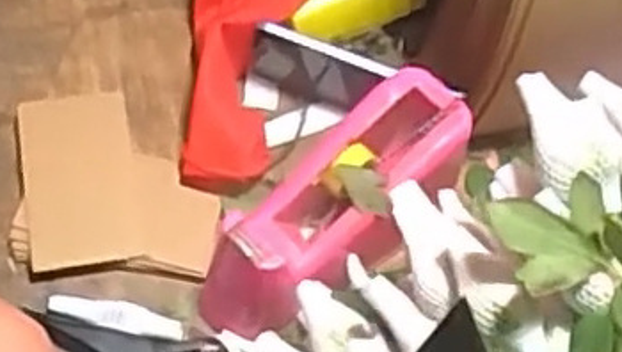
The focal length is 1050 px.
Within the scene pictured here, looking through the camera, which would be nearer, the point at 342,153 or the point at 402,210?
the point at 402,210

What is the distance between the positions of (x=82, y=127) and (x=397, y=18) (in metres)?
0.254

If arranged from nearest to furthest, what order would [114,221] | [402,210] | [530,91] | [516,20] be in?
[530,91]
[402,210]
[516,20]
[114,221]

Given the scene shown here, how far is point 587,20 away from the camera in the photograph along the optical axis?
0.696m

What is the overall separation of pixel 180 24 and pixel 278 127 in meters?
0.121

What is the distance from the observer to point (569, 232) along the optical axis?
49.5 cm

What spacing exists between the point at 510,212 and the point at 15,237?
0.383m

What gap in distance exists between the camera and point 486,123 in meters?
0.778

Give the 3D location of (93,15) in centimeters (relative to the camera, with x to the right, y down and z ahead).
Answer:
(-18.0, -13.3, 85.9)

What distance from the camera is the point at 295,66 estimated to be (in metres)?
0.819

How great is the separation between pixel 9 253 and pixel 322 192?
223 millimetres

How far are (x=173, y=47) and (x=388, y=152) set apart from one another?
21.3 cm

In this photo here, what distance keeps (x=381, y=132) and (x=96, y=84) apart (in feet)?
0.735

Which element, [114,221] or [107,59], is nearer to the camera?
[114,221]

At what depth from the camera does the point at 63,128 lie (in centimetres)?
77.8

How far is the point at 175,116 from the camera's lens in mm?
795

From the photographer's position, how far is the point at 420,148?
713 mm

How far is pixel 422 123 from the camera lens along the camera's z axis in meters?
0.710

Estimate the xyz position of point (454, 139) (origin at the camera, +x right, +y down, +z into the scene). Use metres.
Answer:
(0.096, -0.024, 0.711)

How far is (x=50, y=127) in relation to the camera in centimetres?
77.9

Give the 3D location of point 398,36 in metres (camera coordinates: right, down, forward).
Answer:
(0.068, -0.109, 0.824)

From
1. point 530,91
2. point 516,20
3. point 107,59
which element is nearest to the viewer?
point 530,91

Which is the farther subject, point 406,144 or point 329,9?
point 329,9
